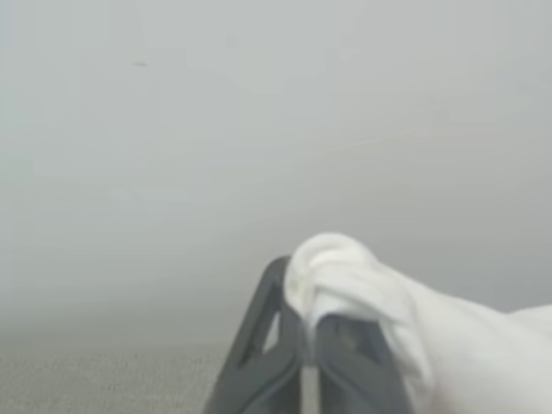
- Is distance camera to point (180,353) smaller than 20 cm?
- no
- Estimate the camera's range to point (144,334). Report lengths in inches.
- 24.3 in
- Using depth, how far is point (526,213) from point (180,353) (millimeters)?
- 361 mm
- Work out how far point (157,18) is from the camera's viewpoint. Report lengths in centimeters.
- 47.5 cm
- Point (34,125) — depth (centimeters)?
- 51.4 cm
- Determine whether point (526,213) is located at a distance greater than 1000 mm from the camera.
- no
